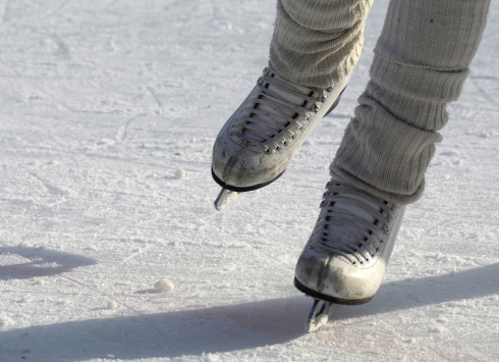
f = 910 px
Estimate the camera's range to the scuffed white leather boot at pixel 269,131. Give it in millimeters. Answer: 1234 mm
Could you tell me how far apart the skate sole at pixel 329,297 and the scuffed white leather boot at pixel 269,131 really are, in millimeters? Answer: 260 mm
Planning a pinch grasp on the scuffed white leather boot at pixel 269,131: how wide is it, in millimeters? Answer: 99 mm
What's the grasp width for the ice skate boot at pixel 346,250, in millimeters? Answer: 99 mm
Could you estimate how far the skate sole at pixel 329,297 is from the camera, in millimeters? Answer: 1092 mm
